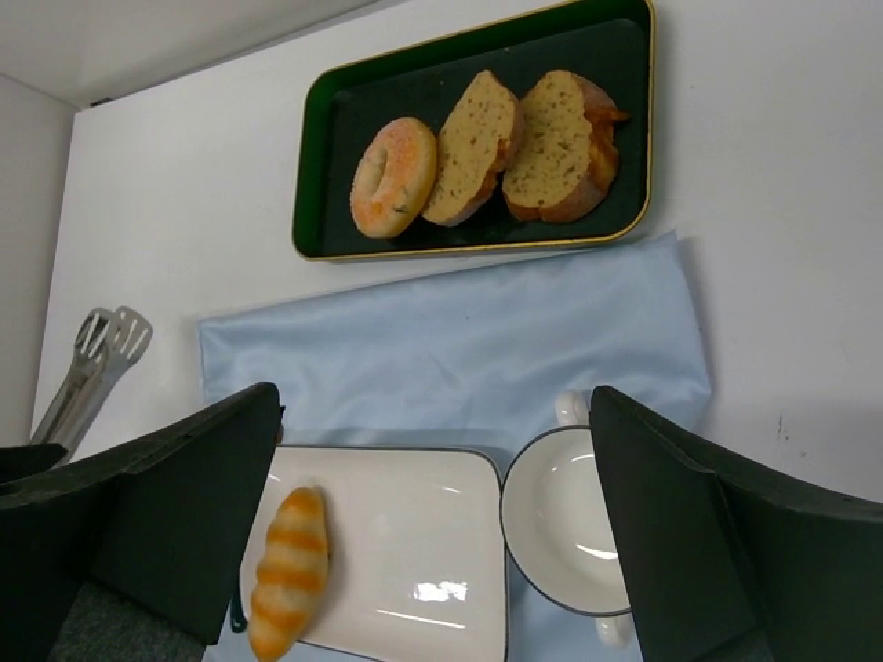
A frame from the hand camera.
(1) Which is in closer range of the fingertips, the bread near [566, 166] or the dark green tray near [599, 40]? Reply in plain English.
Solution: The fingertips lie closer to one of the bread near [566, 166] and the dark green tray near [599, 40]: the bread.
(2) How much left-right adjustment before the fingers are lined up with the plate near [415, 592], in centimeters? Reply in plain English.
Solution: Lining my fingers up with the plate near [415, 592] takes a sideways move of 2.2 centimeters left.
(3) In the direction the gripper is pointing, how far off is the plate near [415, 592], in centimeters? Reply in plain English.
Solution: Counting only the direction the gripper points, the plate near [415, 592] is ahead of the jaw tips by 2.5 centimeters.
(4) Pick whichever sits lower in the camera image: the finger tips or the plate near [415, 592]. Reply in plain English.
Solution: In the camera image, the plate near [415, 592] appears lower than the finger tips.
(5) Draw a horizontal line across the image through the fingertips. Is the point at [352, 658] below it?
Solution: Yes.
